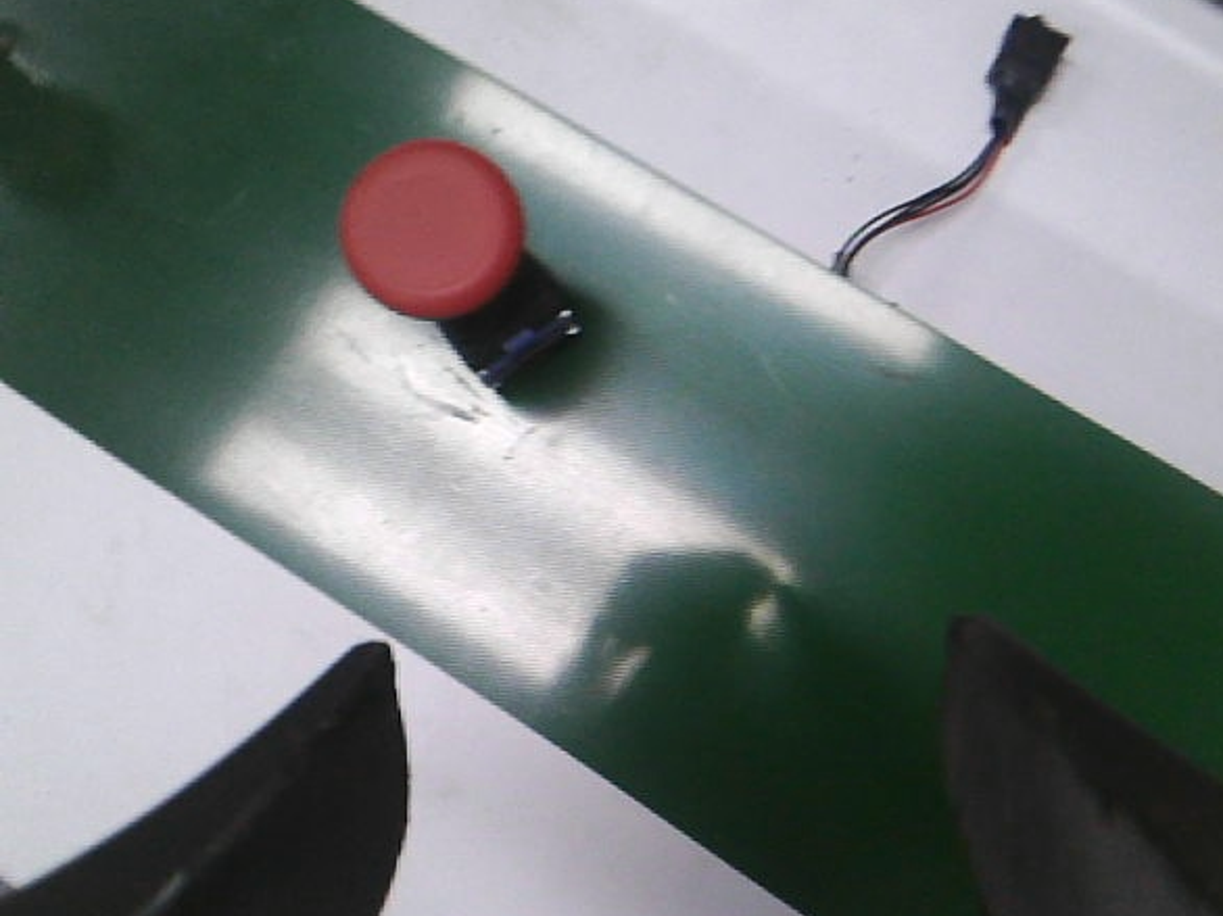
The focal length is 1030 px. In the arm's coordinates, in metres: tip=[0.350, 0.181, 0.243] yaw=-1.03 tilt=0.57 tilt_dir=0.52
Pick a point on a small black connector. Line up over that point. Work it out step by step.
Small black connector: at (1023, 69)
Where the gripper would land: (678, 679)
Error right in the picture ≈ 0.120 m
Error up in the picture ≈ 0.195 m
Picture right, in the arm's axes = (cos(yaw), sin(yaw)) = (cos(-1.03), sin(-1.03)) = (0.515, -0.857)
Picture up, in the arm's axes = (-sin(yaw), cos(yaw)) = (0.857, 0.515)
Move = error right · picture right + error up · picture up = 0.120 · (0.515, -0.857) + 0.195 · (0.857, 0.515) = (0.229, -0.002) m
New position = tip + move = (0.350, 0.181) + (0.229, -0.002) = (0.579, 0.179) m
Distance to move = √(0.229² + (-0.002)²) = 0.229 m
Lined up before moving (within 0.02 m)? 0.229 ≥ 0.02, so no
